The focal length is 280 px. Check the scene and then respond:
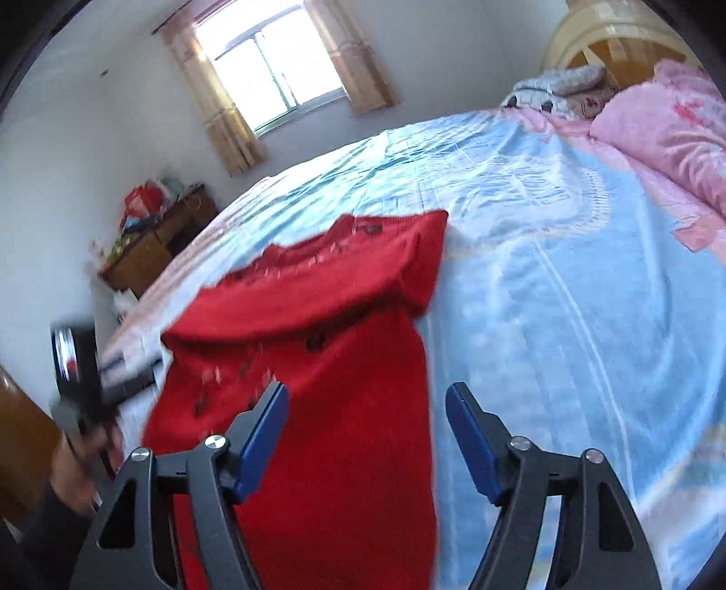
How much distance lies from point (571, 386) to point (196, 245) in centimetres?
102.2

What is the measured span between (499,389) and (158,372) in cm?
45.9

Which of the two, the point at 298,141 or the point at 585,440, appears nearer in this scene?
the point at 585,440

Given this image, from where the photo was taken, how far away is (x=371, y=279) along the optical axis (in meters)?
0.25

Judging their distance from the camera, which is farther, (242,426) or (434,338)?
(434,338)

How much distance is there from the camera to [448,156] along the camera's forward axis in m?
0.52

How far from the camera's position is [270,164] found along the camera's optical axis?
2.02m

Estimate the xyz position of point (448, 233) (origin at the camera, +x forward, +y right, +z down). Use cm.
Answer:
(31.3, 9.8, -9.4)

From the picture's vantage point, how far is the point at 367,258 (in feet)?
0.96

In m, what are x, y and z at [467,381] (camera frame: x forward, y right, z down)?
(0.175, 0.068, 0.046)

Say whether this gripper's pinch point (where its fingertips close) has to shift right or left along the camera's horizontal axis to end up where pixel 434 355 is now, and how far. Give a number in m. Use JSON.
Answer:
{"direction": "right", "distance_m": 0.050}

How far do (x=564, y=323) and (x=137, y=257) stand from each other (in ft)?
7.13

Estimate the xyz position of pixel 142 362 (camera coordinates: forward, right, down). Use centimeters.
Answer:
(39.9, -42.5, 9.5)

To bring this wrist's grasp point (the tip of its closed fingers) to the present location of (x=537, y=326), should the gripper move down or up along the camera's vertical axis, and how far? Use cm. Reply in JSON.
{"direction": "up", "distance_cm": 2.6}

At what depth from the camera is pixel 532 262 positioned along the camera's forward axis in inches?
8.81

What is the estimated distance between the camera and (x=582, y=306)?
6.66 inches

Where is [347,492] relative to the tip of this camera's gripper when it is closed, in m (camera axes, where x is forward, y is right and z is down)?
(0.019, -0.012, 0.075)

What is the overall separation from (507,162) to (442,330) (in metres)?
0.40

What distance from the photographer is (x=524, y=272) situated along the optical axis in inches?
8.62

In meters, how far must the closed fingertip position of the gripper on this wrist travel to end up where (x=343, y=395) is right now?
0.07

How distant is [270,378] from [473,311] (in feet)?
0.60

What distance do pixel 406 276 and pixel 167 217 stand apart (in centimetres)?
230.7

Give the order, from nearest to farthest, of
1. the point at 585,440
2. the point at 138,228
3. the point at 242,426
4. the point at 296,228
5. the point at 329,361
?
1. the point at 242,426
2. the point at 585,440
3. the point at 329,361
4. the point at 296,228
5. the point at 138,228

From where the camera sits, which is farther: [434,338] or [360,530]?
[434,338]

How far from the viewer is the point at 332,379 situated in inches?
7.89

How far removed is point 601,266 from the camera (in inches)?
7.20

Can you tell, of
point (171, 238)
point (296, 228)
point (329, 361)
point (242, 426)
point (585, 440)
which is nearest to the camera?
point (242, 426)
